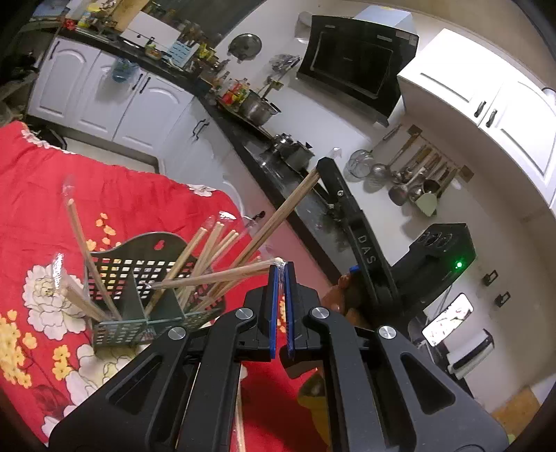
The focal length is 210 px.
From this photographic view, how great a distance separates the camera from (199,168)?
3.318ft

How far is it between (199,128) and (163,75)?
533 millimetres

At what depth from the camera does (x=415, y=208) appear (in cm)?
88.7

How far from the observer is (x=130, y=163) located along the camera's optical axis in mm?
1308

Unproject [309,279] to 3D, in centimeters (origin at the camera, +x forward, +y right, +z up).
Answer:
(55.9, 8.5, -15.7)

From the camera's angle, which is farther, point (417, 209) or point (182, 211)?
point (417, 209)

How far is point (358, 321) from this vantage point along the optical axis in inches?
6.08

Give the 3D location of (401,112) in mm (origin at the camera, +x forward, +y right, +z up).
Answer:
(971, 713, 630)

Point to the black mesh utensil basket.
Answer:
(139,278)

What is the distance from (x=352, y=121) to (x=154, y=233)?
4.230 feet

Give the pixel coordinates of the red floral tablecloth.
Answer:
(42, 181)

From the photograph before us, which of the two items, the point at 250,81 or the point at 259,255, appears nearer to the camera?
the point at 259,255

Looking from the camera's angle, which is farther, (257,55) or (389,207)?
(257,55)

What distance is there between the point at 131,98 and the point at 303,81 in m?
1.307

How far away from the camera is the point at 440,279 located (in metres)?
0.121

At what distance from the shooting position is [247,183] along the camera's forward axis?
771 millimetres

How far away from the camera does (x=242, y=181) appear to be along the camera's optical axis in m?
0.790

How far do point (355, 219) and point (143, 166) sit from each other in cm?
172.7

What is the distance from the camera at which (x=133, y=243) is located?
18.5 centimetres
